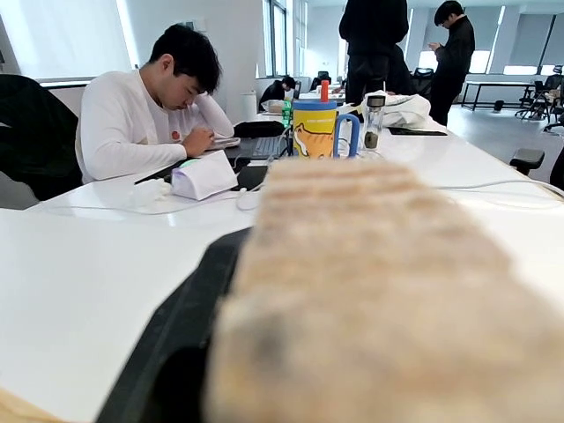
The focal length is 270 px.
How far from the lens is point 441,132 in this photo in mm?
1185

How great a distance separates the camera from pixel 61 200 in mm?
621

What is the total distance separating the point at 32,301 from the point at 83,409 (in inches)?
7.69

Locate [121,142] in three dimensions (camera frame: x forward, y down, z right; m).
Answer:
(0.789, -0.239, -0.489)

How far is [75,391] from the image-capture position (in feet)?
0.771

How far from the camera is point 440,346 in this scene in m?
0.061

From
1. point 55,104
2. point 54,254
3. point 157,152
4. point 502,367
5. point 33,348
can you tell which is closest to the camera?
point 502,367

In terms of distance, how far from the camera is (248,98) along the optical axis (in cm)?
139.8

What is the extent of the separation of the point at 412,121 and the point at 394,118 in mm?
87

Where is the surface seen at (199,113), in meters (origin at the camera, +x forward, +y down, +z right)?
(1.171, -0.483, -0.384)

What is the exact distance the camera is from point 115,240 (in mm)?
461

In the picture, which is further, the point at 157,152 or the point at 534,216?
the point at 157,152

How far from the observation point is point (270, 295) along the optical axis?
0.203 feet

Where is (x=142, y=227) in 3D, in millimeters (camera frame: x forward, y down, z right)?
(498, 8, -270)

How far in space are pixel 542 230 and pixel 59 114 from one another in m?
1.715

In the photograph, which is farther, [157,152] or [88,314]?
[157,152]

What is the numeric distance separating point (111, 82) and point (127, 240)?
66.5cm

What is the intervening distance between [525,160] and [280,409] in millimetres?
1158

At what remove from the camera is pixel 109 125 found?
0.776 m

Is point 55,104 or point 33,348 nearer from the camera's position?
point 33,348

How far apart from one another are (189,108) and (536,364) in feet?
4.277

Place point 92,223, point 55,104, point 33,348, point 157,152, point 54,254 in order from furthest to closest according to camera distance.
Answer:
1. point 55,104
2. point 157,152
3. point 92,223
4. point 54,254
5. point 33,348

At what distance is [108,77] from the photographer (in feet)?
2.781
